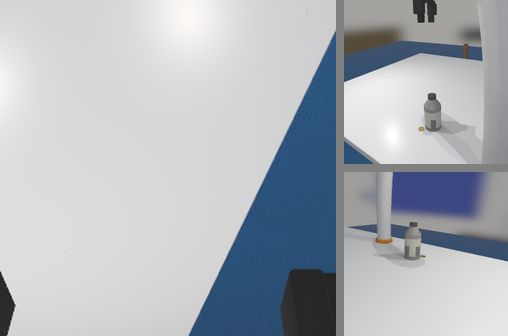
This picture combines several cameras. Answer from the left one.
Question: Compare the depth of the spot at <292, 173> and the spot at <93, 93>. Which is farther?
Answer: The more distant is the spot at <292, 173>.

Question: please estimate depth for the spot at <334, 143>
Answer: Roughly 1.51 m from the viewpoint.

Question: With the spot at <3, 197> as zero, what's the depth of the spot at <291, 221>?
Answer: 1.10 m.

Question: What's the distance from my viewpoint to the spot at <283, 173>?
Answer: Looks like 1.58 m.

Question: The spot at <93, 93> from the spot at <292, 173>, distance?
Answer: It's about 1.15 m.

